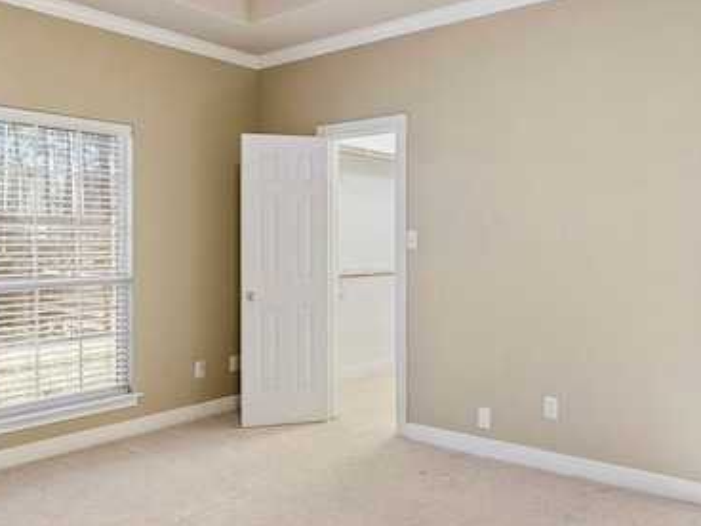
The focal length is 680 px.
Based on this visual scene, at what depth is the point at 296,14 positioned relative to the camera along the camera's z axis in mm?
4243

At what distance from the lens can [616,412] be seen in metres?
3.46

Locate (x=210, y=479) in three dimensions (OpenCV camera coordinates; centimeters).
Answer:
(-75, 117, 361)

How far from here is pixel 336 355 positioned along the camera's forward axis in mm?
4861

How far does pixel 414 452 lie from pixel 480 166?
5.76 ft

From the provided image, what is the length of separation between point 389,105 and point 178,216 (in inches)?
63.8

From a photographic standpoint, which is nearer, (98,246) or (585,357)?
(585,357)

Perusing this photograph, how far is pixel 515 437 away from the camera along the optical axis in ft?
12.6

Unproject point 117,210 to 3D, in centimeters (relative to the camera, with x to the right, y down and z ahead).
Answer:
(-149, -33, 443)

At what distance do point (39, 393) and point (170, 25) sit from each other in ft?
7.96

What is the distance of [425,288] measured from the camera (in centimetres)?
428

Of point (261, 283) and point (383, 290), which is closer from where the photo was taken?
point (261, 283)

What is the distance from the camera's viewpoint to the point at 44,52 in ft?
13.3

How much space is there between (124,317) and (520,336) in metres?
2.53

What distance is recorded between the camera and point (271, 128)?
5.23 metres

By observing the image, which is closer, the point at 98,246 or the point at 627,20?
the point at 627,20

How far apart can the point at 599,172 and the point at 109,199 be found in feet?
9.68

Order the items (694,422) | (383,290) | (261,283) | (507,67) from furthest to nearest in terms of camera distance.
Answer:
(383,290) > (261,283) > (507,67) > (694,422)

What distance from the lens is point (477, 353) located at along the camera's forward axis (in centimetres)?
403

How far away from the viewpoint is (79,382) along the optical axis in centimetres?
424

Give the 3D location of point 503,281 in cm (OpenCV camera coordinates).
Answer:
(89, 11, 392)

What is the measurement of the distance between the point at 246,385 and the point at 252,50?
2.41 metres

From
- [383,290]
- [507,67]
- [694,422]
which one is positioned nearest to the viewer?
[694,422]
